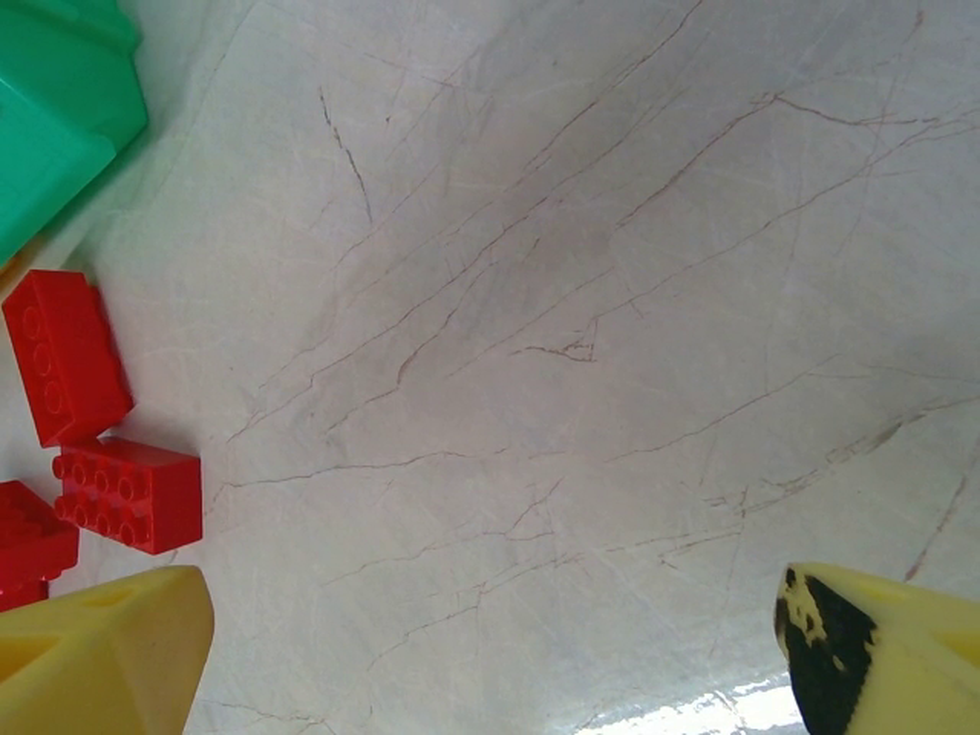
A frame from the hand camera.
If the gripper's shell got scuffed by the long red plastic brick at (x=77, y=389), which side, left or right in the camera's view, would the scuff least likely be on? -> Right.
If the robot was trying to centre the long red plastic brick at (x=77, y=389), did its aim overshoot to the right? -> Yes.
